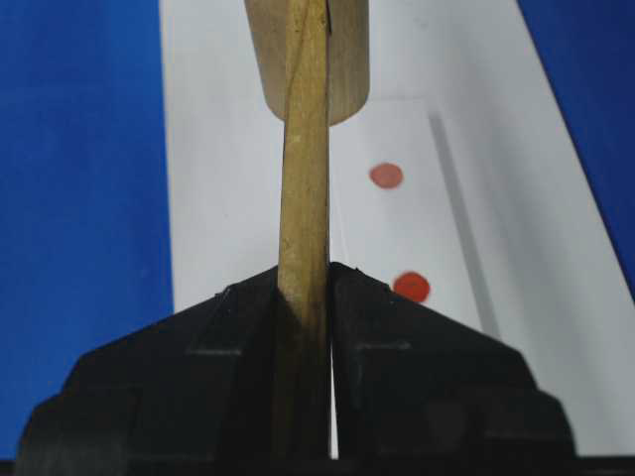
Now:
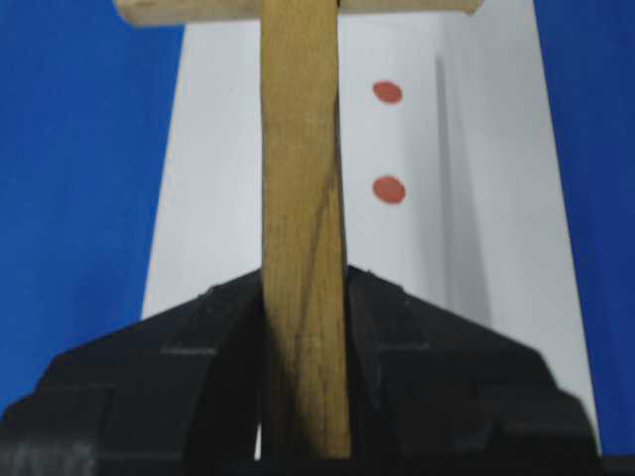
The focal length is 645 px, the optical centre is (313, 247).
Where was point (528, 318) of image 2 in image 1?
[594, 386]
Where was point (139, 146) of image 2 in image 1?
[142, 298]
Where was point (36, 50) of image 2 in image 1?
[24, 224]
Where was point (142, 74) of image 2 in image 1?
[132, 220]
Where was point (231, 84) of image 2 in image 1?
[222, 206]
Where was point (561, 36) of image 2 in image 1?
[561, 51]
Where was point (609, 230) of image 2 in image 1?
out of view
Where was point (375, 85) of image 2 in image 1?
[368, 172]
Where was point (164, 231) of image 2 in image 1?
hidden
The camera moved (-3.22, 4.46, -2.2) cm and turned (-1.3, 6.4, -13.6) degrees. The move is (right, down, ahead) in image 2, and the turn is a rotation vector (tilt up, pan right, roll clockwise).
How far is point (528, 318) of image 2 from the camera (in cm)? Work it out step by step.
Match in image 1: (594, 386)
Lens distortion: small
Without the rotation = (594, 386) rotated by (1.3, -6.4, 13.6) degrees = (475, 417)
Shift in y = 417 - 318 = 99 px
Pixels from centre = 417 - 247 = 170 px
Depth = (focal length * move down - pixels from centre * move ahead) / shift = (645 * 4.46 - 170 * (-2.2)) / 99 = (2876.7 - (-374)) / 99 = 3250.7 / 99 = 32.8 cm
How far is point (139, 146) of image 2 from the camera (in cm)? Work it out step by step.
Match in image 1: (142, 298)
Lens distortion: small
Without the rotation = (142, 298) rotated by (1.3, -6.4, 13.6) degrees = (57, 233)
Shift in y = 233 - 146 = 87 px
Pixels from centre = 233 - 247 = -14 px
Depth = (focal length * move down - pixels from centre * move ahead) / shift = (645 * 4.46 - (-14) * (-2.2)) / 87 = (2876.7 - 30.8) / 87 = 2845.9 / 87 = 32.7 cm
